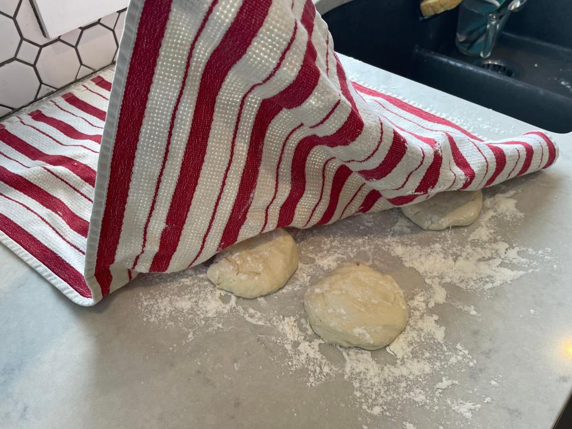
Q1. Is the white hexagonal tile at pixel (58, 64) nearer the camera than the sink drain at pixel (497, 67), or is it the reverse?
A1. the white hexagonal tile

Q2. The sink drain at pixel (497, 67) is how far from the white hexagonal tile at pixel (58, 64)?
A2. 1056 mm

